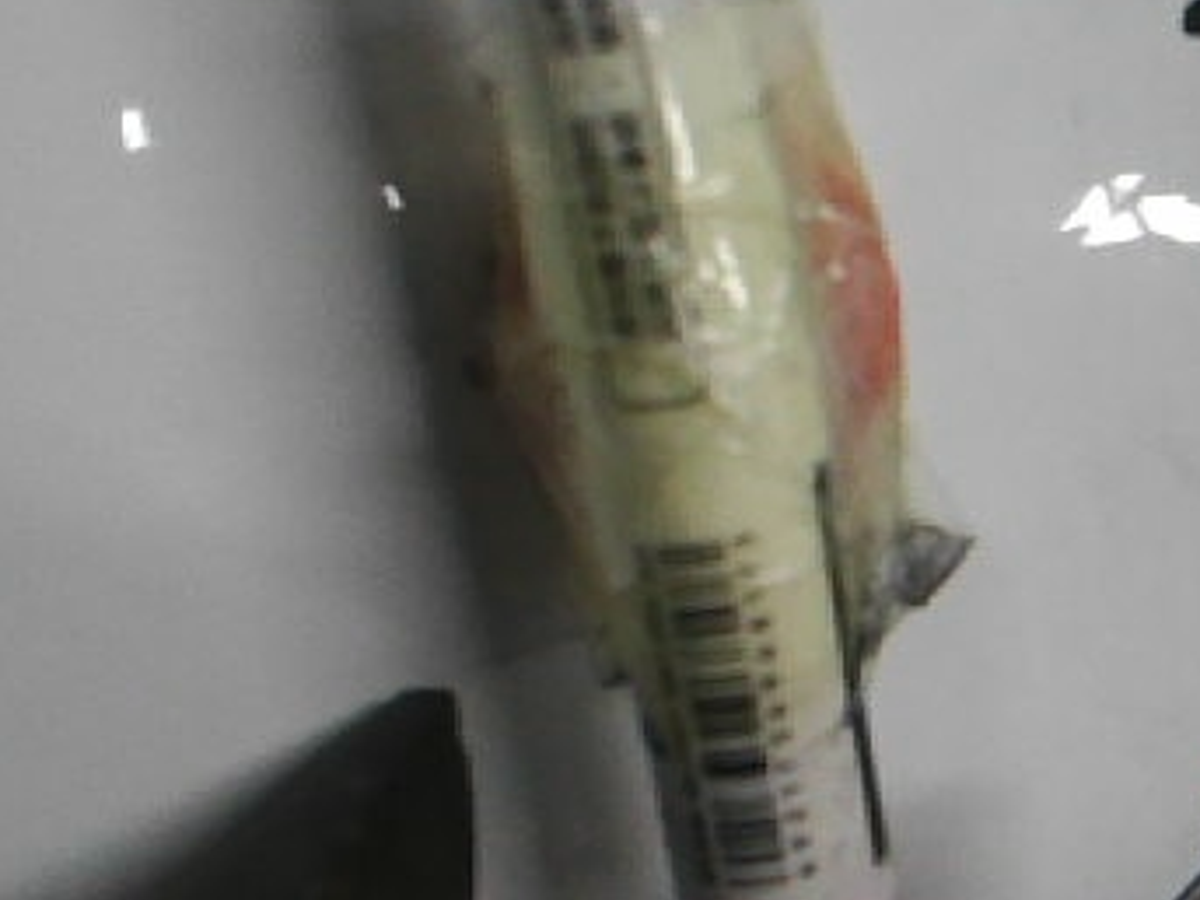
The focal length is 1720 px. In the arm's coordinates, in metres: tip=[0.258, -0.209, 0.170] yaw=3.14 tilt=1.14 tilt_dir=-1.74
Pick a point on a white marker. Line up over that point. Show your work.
White marker: pixel (662, 369)
Where the gripper would land: (849, 820)
Offset right in the picture ~ -0.023 m
Offset up in the picture ~ 0.011 m
Picture right, in the arm's axes = (cos(yaw), sin(yaw)) = (cos(3.14), sin(3.14)) = (-1.000, 0.002)
Picture up, in the arm's axes = (-sin(yaw), cos(yaw)) = (-0.002, -1.000)
Move = offset right * picture right + offset up * picture up = -0.023 * (-1.000, 0.002) + 0.011 * (-0.002, -1.000) = (0.023, -0.011) m
Goal = tip + move = (0.258, -0.209) + (0.023, -0.011) = (0.281, -0.220) m
Length of the move = sqrt(0.023**2 + (-0.011)**2) = 0.025 m
Lined up to begin with (within 0.02 m)? 0.025 >= 0.02, so no
